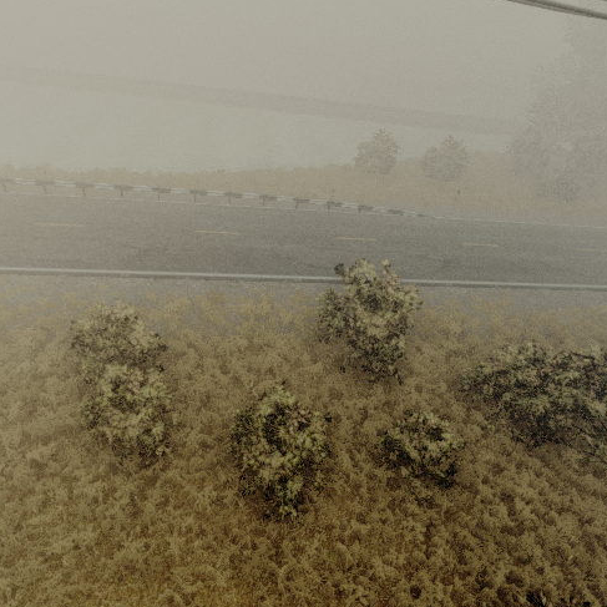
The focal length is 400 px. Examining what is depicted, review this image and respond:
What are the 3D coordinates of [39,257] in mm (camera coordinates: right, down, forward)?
(-11162, -1962, 15983)

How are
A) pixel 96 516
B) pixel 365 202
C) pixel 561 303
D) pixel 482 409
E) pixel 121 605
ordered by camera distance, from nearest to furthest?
pixel 121 605 < pixel 96 516 < pixel 482 409 < pixel 561 303 < pixel 365 202

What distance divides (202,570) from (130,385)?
4.34m

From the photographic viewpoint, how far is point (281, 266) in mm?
18391

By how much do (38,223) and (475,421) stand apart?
2004 centimetres

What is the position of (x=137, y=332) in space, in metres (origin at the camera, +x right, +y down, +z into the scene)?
(-4.85, 0.82, 11.35)

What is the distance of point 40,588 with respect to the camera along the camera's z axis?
8.06m

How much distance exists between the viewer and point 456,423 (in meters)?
13.4

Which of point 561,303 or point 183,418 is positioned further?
point 561,303

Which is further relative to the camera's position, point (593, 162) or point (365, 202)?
point (593, 162)

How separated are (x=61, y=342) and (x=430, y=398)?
1268 cm

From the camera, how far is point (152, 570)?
8.70 m

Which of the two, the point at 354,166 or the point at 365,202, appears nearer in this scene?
the point at 365,202

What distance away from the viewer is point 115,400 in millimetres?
9393

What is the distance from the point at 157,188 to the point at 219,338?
11770mm

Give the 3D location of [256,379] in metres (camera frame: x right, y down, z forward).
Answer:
(-1.61, 2.50, 13.32)

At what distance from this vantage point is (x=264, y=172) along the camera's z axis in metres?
28.0

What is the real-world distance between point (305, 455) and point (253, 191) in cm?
1969

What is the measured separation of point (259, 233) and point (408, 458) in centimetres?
1290

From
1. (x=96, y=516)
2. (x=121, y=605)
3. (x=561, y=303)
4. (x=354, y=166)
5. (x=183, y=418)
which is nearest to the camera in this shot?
(x=121, y=605)

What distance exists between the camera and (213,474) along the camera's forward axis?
10.6 metres

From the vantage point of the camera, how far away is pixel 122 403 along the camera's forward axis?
32.4 feet
